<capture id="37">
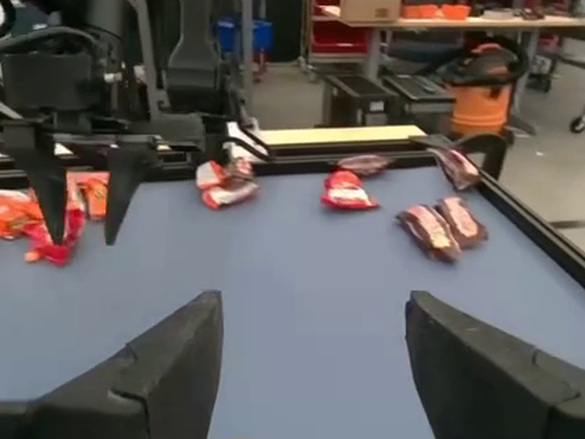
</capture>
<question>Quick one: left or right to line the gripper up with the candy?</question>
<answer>right</answer>
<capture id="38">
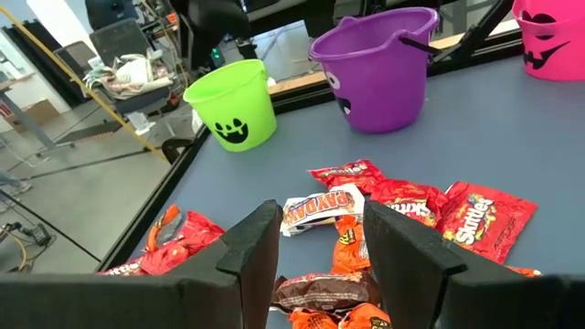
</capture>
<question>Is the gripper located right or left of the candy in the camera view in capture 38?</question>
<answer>left</answer>
